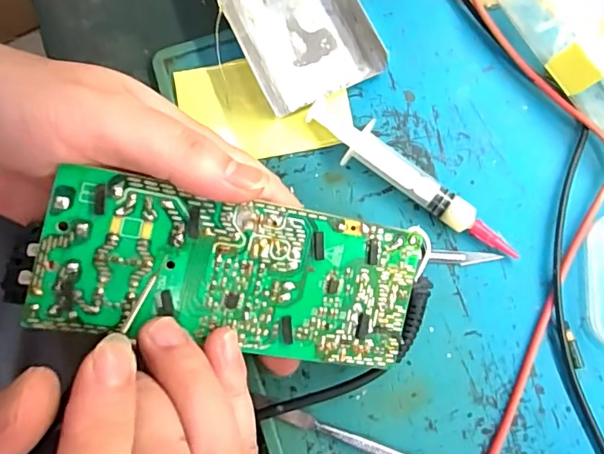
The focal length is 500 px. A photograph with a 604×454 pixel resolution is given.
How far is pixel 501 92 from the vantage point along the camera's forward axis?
23.3 centimetres

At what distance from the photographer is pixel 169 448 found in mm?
159

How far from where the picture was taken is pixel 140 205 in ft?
0.605

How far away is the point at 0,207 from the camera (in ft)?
0.706

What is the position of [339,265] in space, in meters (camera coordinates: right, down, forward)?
(0.016, 0.014, 0.197)

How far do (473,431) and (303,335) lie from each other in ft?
0.296

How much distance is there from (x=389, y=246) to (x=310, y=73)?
0.099 meters

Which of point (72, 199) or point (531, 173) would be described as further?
point (531, 173)

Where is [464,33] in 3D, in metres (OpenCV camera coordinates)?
(0.084, -0.101, 0.239)

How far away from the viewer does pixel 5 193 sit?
210 mm

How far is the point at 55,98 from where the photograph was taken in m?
0.167

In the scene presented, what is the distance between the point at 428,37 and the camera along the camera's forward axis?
0.792 ft

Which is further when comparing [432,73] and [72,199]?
[432,73]

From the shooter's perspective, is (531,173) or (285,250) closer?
(285,250)

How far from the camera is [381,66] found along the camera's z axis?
0.779 ft

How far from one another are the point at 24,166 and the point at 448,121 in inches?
6.90

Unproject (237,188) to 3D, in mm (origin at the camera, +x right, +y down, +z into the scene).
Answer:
(-22, -14, 180)

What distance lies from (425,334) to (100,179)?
147 millimetres

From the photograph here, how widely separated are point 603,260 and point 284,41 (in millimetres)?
188

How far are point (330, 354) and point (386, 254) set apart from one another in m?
0.044

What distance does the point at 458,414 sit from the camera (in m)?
0.221
